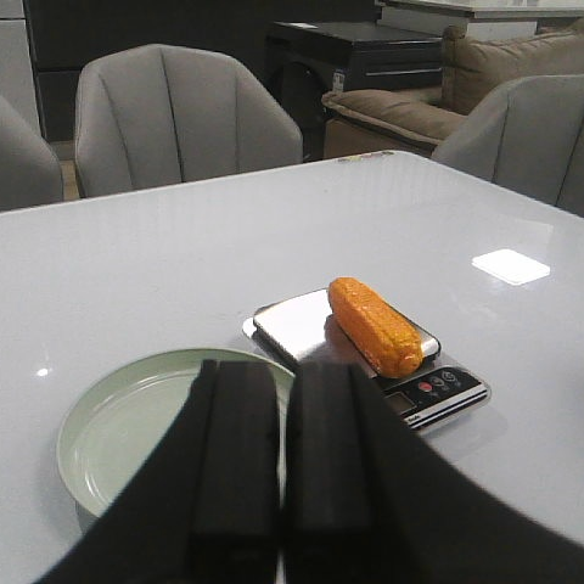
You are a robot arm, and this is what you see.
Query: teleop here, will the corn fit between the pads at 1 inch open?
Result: nope
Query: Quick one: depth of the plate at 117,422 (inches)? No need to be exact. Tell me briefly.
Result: Looks like 19 inches.
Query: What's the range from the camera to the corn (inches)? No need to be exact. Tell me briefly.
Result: About 19 inches from the camera.
